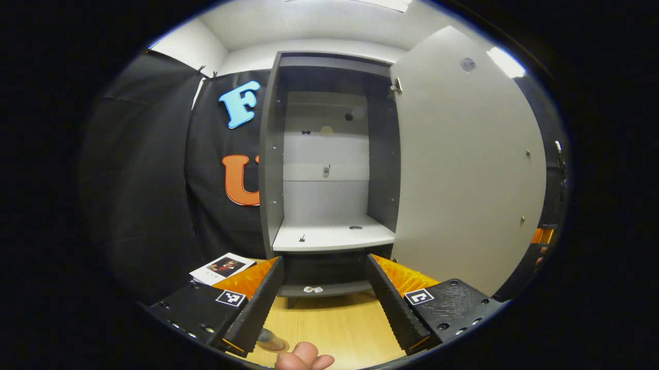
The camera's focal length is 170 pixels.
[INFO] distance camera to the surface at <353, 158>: 25.2 inches
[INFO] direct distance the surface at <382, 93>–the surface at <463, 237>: 21.2 inches
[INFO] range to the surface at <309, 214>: 24.8 inches
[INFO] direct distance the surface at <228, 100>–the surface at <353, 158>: 32.5 inches
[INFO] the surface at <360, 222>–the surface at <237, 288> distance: 20.2 inches
